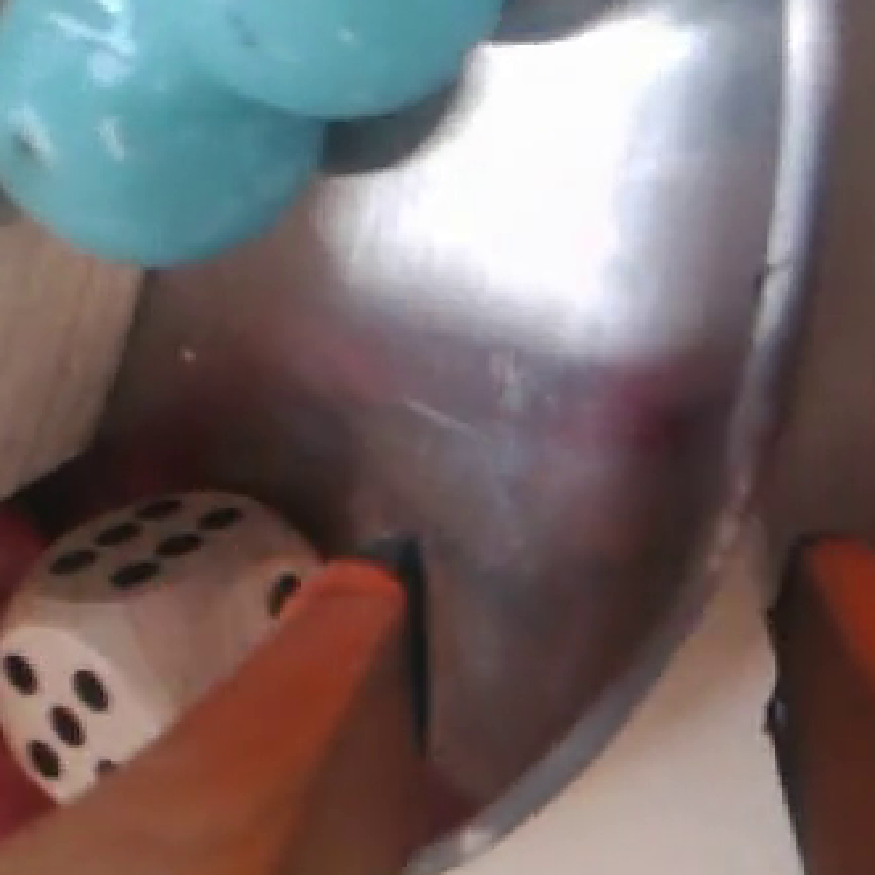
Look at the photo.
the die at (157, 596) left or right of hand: left
